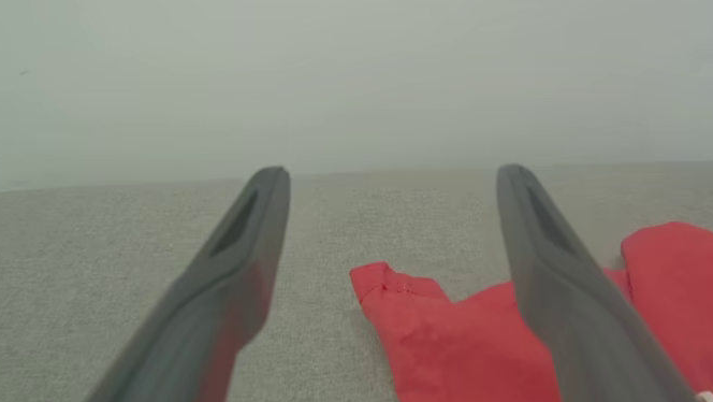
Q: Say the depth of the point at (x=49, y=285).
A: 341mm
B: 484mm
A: A
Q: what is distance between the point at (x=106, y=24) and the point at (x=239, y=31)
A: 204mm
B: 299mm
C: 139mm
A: C
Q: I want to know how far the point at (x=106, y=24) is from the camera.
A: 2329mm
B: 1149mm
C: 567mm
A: C
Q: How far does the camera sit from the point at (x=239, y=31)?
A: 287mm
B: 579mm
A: B
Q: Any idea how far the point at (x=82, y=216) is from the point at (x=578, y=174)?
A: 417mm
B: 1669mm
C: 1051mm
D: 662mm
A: A
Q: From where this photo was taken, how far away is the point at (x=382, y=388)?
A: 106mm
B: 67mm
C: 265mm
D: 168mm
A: C
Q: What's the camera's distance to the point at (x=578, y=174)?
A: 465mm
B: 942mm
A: A
